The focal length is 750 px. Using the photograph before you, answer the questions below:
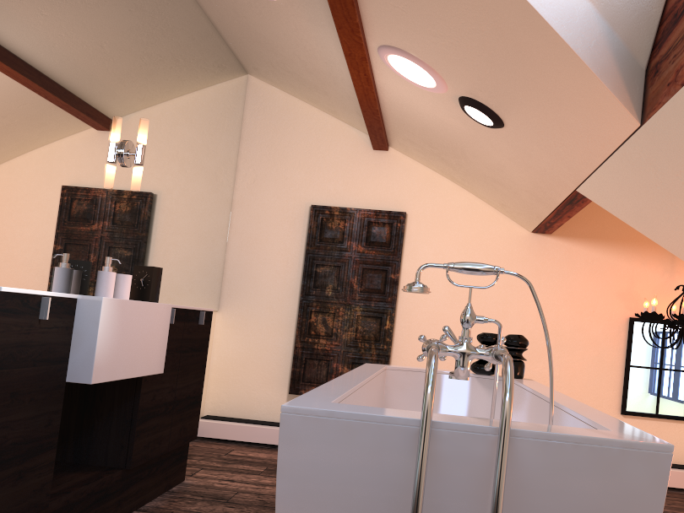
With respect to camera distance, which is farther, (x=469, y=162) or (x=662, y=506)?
(x=469, y=162)

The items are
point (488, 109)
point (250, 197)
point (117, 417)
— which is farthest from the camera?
point (250, 197)

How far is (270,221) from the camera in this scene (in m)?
5.16

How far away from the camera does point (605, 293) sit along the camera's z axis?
4.84 metres

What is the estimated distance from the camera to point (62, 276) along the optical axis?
9.67ft

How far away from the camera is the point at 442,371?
3.56m

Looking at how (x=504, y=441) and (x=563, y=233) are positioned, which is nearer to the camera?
(x=504, y=441)

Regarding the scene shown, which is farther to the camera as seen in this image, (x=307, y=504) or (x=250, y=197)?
(x=250, y=197)

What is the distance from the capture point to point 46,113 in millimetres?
2745

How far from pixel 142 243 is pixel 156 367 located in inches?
41.4

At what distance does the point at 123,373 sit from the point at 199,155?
2.17 metres

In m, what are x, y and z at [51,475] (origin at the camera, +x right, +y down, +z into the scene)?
(-0.88, 0.66, 2.26)

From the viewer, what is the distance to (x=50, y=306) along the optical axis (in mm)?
2152

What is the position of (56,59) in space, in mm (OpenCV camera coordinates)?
(-1037, -714, 2791)

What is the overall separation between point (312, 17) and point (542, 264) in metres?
2.36

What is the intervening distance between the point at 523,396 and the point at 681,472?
6.96 ft

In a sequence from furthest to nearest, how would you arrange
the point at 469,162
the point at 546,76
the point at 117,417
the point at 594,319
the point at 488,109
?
1. the point at 594,319
2. the point at 469,162
3. the point at 488,109
4. the point at 117,417
5. the point at 546,76

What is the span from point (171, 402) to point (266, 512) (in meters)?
0.63

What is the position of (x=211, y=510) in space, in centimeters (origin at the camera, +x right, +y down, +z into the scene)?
(-55, 108, 314)

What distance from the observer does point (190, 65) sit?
13.7 ft

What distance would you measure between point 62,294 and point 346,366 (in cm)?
292

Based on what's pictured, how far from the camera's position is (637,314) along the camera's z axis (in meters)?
4.59

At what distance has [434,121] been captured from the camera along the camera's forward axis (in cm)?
393
